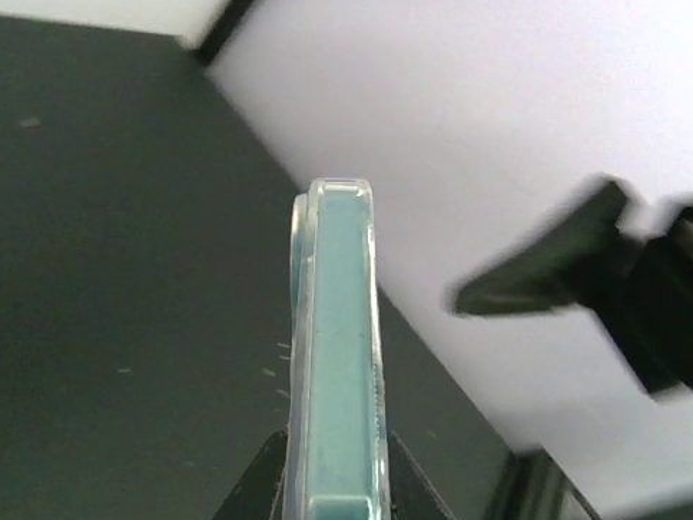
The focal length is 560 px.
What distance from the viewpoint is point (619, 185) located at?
0.720 feet

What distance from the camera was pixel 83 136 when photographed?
0.527 meters

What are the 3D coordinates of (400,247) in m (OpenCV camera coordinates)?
(0.073, -0.017, 0.769)

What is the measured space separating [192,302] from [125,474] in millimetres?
168

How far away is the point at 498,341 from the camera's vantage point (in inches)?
29.26

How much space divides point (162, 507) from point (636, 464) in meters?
0.602

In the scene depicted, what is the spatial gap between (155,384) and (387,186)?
436mm

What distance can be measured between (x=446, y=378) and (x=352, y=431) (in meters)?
0.664

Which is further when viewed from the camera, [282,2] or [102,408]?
[282,2]

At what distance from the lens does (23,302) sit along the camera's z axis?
38.6 centimetres

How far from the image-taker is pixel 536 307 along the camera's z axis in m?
0.240

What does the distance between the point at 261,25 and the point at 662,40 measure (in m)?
0.492

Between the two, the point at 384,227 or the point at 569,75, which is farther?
the point at 384,227

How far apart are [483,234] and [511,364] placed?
17.8 cm

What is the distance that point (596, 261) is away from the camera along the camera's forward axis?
0.228m

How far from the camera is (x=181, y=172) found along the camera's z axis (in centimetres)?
59.5

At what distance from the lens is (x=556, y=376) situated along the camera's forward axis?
0.724 m

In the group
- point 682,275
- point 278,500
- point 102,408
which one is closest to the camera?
point 278,500

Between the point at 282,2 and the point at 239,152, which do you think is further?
the point at 282,2

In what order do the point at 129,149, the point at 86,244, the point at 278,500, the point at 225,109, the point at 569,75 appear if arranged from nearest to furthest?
the point at 278,500
the point at 86,244
the point at 129,149
the point at 569,75
the point at 225,109

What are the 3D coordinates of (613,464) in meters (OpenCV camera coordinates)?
(0.342, 0.262, 0.721)

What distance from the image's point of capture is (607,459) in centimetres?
72.2

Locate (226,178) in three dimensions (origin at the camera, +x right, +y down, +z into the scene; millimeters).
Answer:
(-138, -94, 648)
